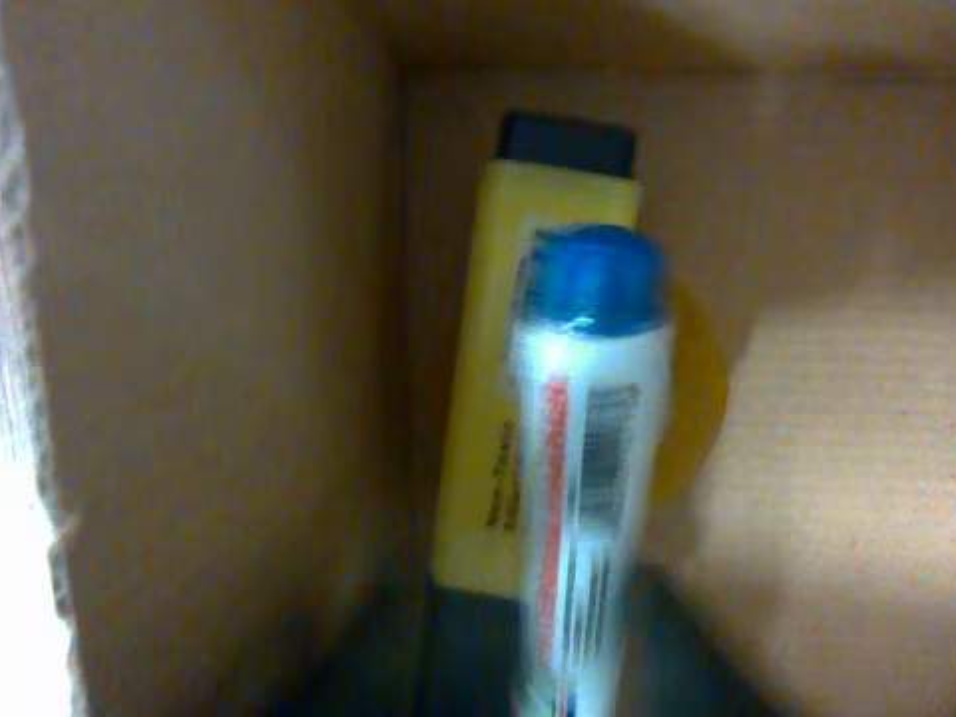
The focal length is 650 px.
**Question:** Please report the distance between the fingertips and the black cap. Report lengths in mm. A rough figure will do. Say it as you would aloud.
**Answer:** Sixty-nine millimetres.

